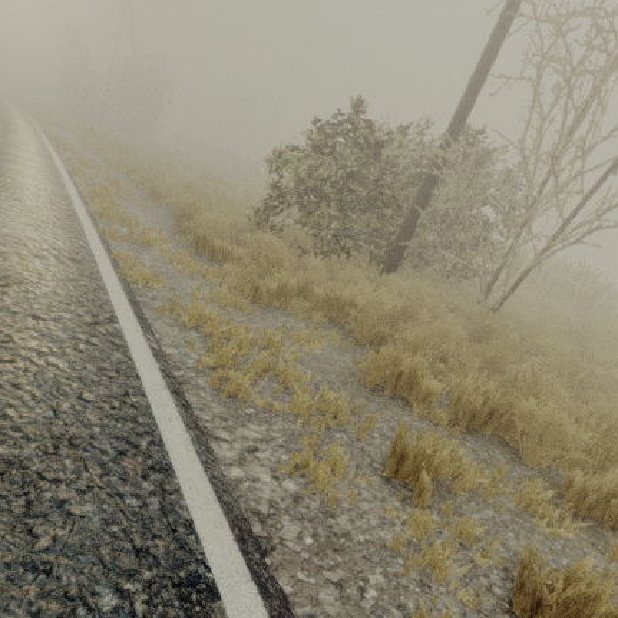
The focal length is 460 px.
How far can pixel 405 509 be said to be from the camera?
278 cm

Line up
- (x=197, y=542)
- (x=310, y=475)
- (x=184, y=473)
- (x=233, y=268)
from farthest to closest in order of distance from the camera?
(x=233, y=268), (x=310, y=475), (x=184, y=473), (x=197, y=542)

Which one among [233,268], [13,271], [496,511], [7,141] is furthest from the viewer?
[7,141]

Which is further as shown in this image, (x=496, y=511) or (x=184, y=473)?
(x=496, y=511)

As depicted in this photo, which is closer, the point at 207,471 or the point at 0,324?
the point at 207,471

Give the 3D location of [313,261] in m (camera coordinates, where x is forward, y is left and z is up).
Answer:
(8.01, -0.02, 0.76)

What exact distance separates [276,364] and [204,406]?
4.21 feet

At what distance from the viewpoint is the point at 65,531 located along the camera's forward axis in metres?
1.52

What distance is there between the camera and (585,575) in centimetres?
227

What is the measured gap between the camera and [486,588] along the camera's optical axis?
93.6 inches

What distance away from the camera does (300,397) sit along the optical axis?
339cm

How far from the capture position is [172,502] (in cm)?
190

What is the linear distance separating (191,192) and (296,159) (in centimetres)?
270

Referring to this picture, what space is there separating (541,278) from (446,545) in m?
16.3

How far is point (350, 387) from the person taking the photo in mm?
4303

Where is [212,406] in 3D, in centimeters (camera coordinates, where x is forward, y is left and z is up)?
(305, 67, -68)

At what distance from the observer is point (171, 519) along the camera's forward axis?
180 cm

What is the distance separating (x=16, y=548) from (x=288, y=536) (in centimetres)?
123

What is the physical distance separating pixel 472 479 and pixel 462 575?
1016 mm

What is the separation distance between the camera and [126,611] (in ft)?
4.41

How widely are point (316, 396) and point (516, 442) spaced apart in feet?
6.66

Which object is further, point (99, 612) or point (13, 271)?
point (13, 271)
